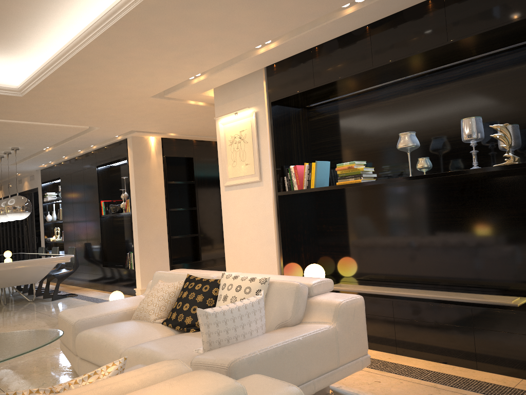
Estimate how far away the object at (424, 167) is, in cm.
370.2
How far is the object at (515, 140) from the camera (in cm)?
332.9
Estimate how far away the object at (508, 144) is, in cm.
312.8
